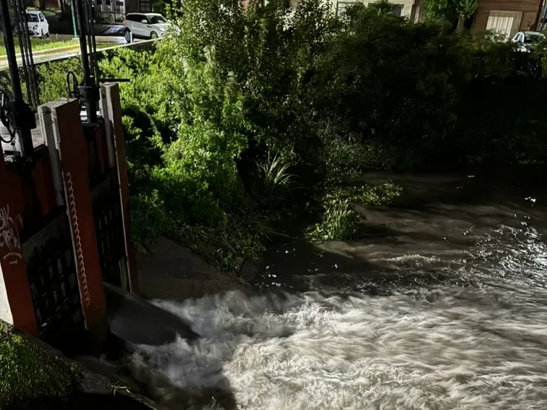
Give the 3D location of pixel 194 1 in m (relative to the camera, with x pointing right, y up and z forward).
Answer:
(-1.81, 4.65, 10.73)

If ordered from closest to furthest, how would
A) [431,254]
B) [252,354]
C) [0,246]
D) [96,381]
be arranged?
[0,246], [96,381], [252,354], [431,254]

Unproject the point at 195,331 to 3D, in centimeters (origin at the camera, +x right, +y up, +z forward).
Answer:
(-114, -185, 686)

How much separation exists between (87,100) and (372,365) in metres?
5.23

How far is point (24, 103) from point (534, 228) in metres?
11.0

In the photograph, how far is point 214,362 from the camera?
20.6 feet

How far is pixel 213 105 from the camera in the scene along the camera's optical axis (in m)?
10.1

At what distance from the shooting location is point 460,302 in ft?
26.3

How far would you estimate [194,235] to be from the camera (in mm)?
8464

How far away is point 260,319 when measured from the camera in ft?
24.2

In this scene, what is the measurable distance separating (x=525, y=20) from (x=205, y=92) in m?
26.0

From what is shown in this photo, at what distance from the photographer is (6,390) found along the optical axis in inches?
171

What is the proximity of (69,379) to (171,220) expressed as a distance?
11.9 ft

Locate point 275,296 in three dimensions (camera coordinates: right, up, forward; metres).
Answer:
(0.03, -1.55, 8.06)

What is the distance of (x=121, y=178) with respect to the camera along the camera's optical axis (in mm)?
6886

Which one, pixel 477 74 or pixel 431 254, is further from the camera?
pixel 477 74

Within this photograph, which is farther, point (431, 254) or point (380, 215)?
point (380, 215)

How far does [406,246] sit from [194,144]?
491 cm

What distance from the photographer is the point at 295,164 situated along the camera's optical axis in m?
12.5

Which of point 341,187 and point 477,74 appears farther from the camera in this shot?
point 477,74

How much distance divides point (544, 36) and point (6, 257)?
18620 mm

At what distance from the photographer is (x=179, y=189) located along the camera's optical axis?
8.56m

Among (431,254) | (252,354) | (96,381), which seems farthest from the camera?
(431,254)
